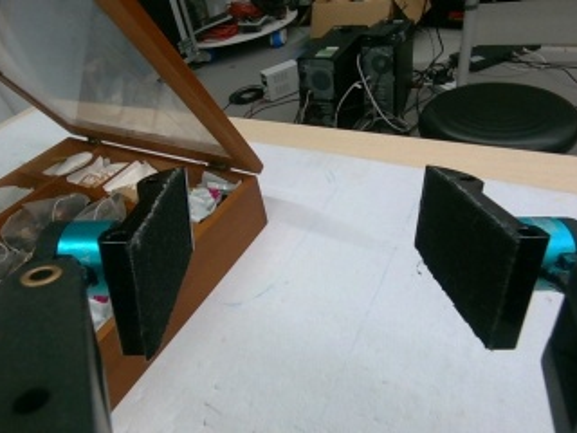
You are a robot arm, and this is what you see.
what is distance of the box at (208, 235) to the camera about 278 mm
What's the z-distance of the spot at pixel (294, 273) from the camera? about 298 mm
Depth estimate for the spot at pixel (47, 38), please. about 247 mm
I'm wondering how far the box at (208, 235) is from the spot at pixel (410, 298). about 145 mm
